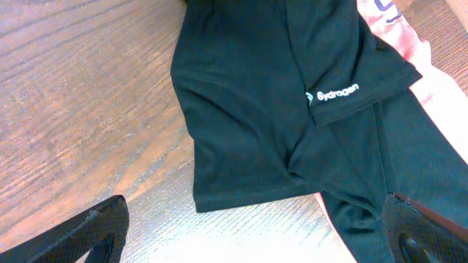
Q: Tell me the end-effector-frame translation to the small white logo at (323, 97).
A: 3.2 in to the right, 1.2 in down, 8.4 in forward.
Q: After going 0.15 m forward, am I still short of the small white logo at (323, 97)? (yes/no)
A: Yes.
